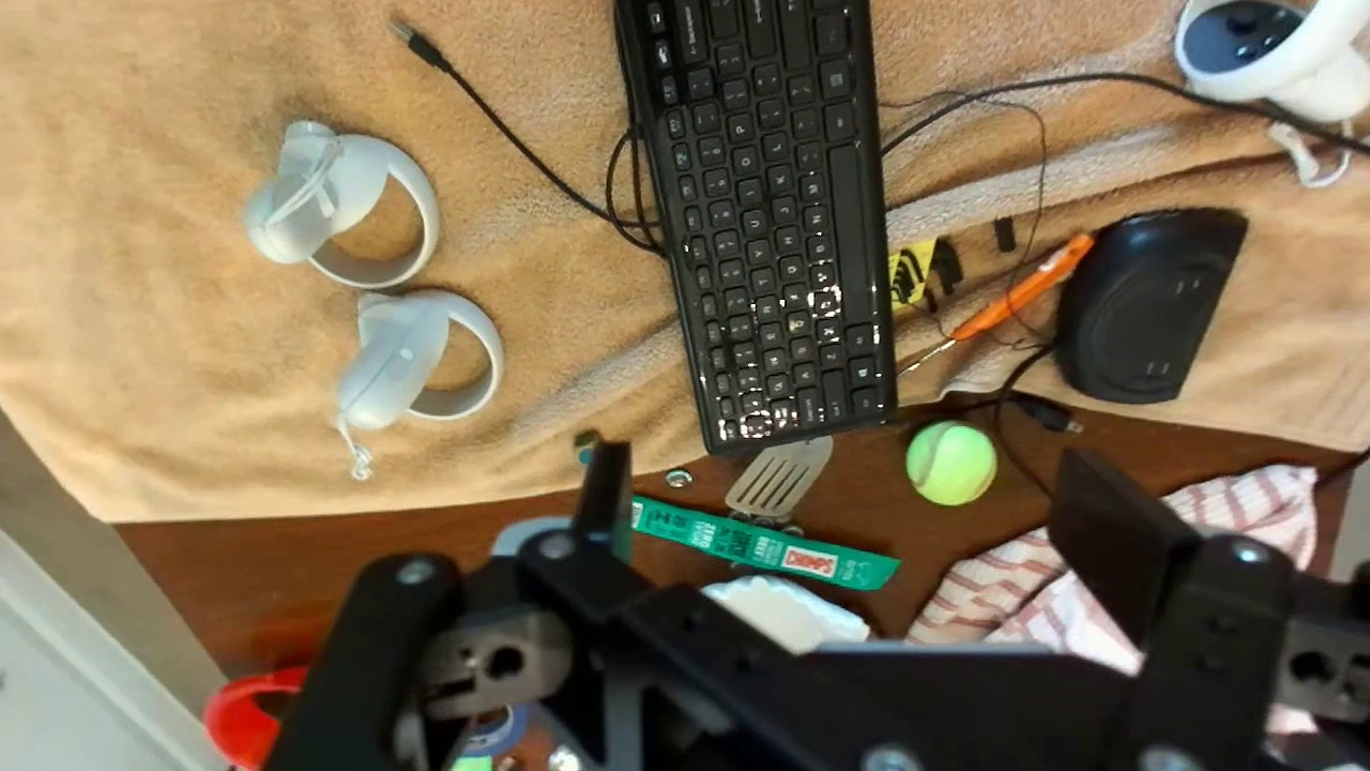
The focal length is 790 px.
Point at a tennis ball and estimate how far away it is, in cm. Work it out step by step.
Location: (952, 463)
Edge pixels: (906, 452), (995, 475)
Size in the image = sqrt((995 - 906)^2 + (475 - 452)^2) = 92 px
Real size ≈ 6.6 cm
Distance = focal length * real size / size in the image = 790 * 6.6 / 92 = 56.7 cm
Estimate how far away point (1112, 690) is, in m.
0.09
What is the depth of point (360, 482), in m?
0.62
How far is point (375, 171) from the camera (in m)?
0.46
